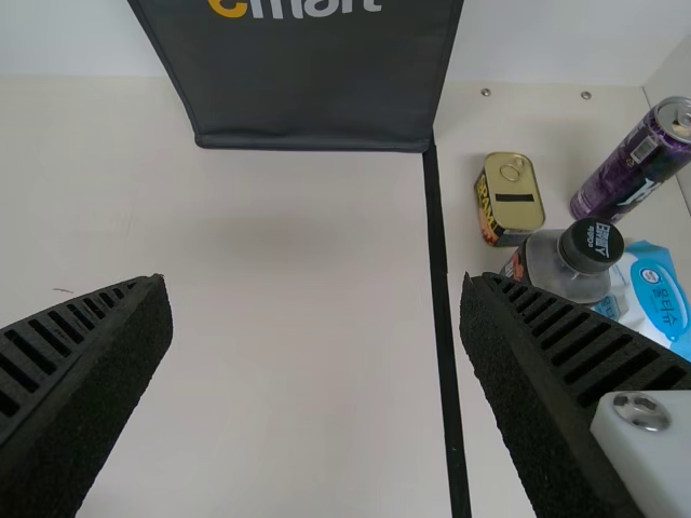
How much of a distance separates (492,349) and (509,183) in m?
0.427

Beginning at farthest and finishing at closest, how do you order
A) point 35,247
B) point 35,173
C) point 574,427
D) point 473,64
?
point 473,64, point 35,173, point 35,247, point 574,427

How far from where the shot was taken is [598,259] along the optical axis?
0.299 meters

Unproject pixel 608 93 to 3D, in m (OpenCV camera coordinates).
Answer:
(0.383, -0.241, 0.613)

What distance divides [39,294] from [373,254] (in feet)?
1.210

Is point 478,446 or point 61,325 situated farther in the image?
point 478,446

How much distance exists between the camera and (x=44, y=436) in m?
0.063

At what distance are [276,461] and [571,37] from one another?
62.3cm

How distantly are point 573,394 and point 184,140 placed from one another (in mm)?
570

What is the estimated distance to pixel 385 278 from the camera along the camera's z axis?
18.69 inches

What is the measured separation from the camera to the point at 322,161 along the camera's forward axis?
0.542 metres

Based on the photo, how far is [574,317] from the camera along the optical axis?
8.6 centimetres

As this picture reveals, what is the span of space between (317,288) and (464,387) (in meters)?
0.184

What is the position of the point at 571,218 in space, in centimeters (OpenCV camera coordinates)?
(27.6, -4.9, 51.6)

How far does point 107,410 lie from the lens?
8.0 cm

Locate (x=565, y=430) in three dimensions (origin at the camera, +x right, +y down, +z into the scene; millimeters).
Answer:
(33, 26, 64)

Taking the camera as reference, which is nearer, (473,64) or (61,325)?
(61,325)

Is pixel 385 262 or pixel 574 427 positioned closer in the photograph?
pixel 574 427

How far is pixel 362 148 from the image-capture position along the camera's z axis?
0.545m

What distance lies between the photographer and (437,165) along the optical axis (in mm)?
545

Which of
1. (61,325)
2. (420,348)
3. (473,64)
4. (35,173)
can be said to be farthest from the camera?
(473,64)

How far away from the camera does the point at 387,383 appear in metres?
0.426

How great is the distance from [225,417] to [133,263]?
203 millimetres
